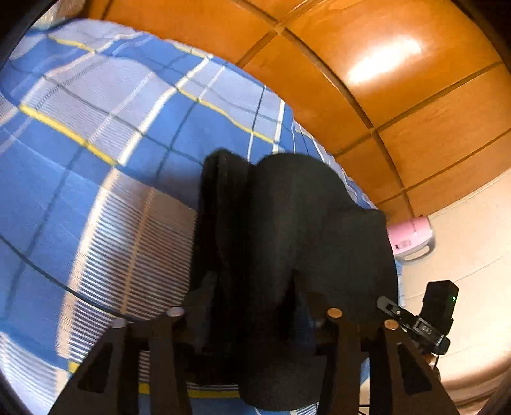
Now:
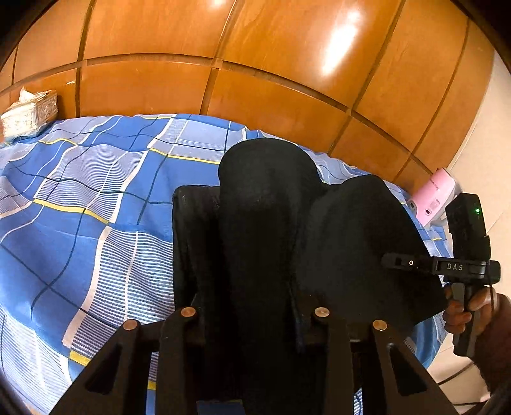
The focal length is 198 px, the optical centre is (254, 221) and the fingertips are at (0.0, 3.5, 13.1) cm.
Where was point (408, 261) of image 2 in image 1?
[396, 310]
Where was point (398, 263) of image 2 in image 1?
[389, 308]
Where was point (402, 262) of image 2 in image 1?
[392, 309]
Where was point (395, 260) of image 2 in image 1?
[387, 304]
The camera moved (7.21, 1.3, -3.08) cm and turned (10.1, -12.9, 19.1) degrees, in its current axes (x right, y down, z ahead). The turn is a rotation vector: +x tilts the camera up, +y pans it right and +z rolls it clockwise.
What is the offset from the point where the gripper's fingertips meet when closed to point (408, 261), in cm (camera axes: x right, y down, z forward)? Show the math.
Match in image 1: (396, 310)
Lens distortion: too large to triangulate
Depth by eye ≈ 16.6 cm
Right of the camera ≈ 17.1 cm
Down from the camera ≈ 4.5 cm
Offset = (right, down, depth) - fingertips = (17.1, 4.5, 16.6) - (0.0, 3.5, 13.1) = (17.1, 1.0, 3.5) cm
Would the fingertips close on that exact spot? no
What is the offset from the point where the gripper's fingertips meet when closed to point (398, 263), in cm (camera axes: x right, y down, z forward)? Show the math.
Match in image 1: (389, 308)
Lens distortion: too large to triangulate
Depth by eye ≈ 17.4 cm
Right of the camera ≈ 16.1 cm
Down from the camera ≈ 4.7 cm
Offset = (right, down, depth) - fingertips = (16.1, 4.7, 17.4) - (0.0, 3.5, 13.1) = (16.1, 1.2, 4.3) cm
Would the fingertips close on that exact spot? no
